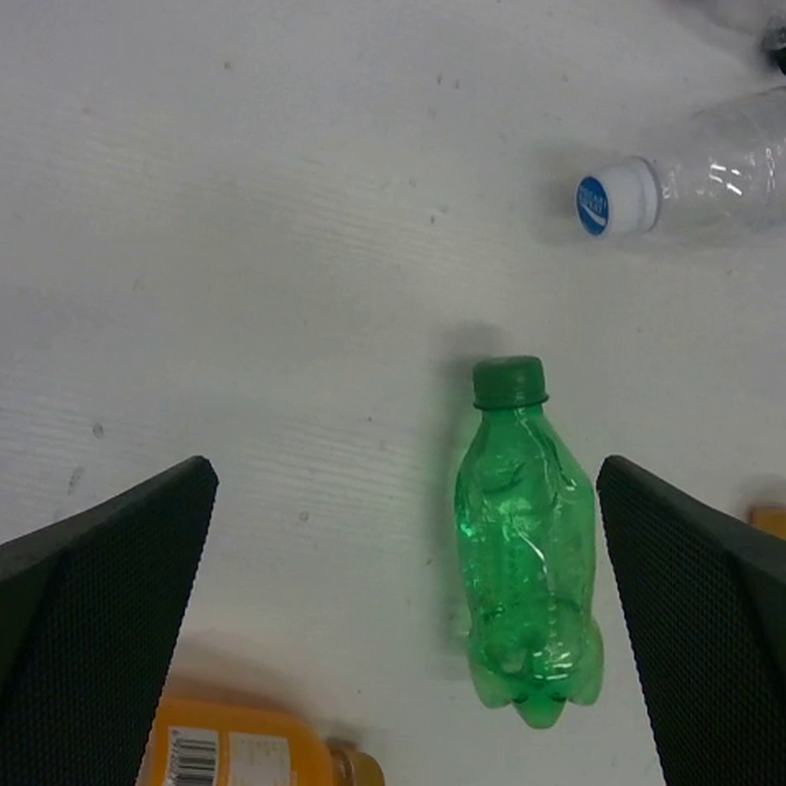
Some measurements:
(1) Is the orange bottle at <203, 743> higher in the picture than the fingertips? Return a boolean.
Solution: False
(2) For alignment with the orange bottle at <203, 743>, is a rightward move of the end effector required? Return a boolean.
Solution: False
